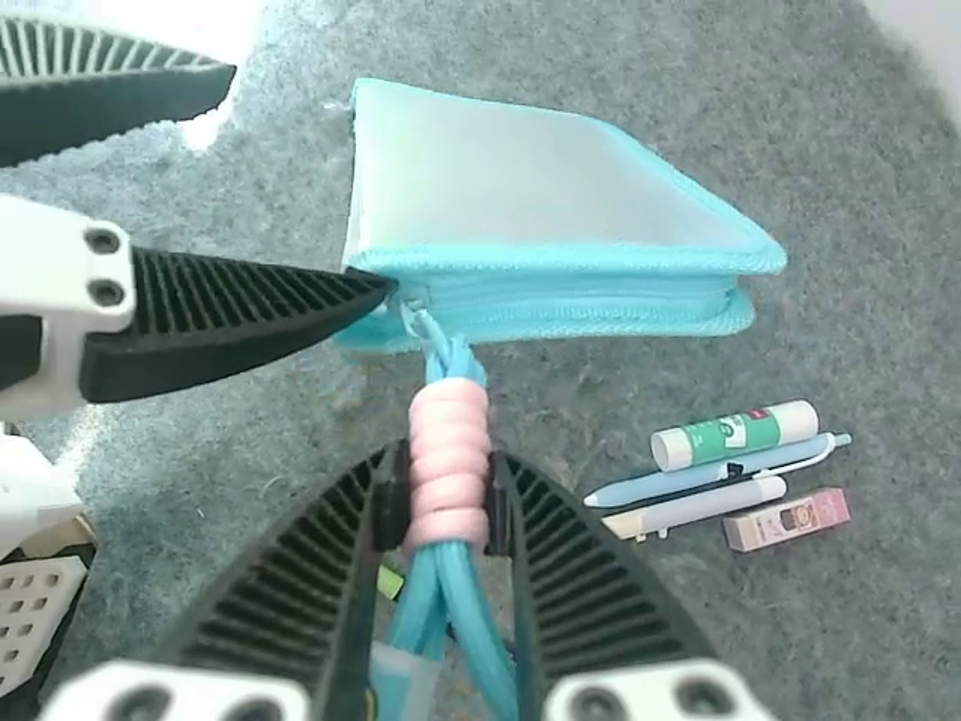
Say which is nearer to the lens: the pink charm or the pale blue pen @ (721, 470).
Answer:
the pink charm
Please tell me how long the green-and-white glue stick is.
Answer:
86 millimetres
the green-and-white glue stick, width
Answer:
18 millimetres
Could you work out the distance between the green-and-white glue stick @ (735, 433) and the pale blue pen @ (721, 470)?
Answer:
20 millimetres
